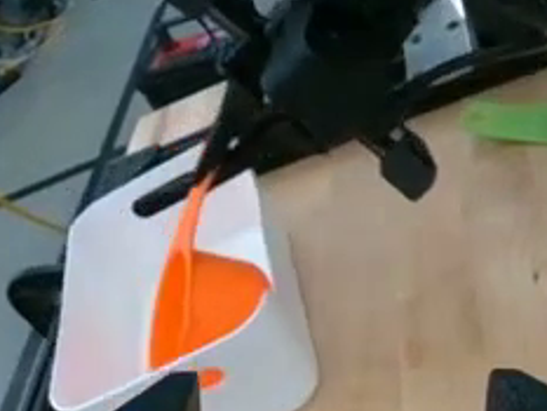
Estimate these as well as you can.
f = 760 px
Prompt: If I drew a straight line from the surface at (165, 132) to the surface at (50, 179), how long would it be? Round it.
Response: 2.3 meters

Prompt: depth of the surface at (151, 165)
Round it.
Response: 0.7 meters

Prompt: Tell me the distance from the viewpoint to the surface at (120, 45). Round it.
Response: 3.6 meters

Prompt: Tell me the distance from the viewpoint to the surface at (468, 315). Round it.
Response: 0.4 meters

Prompt: Roughly how far is the surface at (151, 165) from the surface at (120, 45) in the actual scene? Round it.
Response: 3.1 meters

